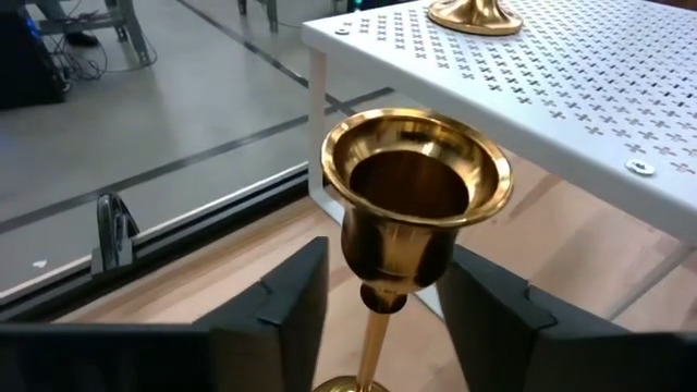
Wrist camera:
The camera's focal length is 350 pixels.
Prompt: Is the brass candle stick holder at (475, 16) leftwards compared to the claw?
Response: no

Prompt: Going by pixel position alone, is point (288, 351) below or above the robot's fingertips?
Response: below

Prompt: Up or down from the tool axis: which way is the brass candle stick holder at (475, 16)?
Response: up

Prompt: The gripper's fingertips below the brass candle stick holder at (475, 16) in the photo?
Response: yes

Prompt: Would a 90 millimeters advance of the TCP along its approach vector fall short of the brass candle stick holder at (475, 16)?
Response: yes

